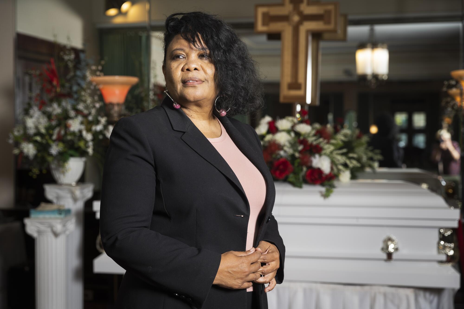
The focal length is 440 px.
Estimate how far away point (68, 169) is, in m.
2.990
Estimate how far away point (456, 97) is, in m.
3.227
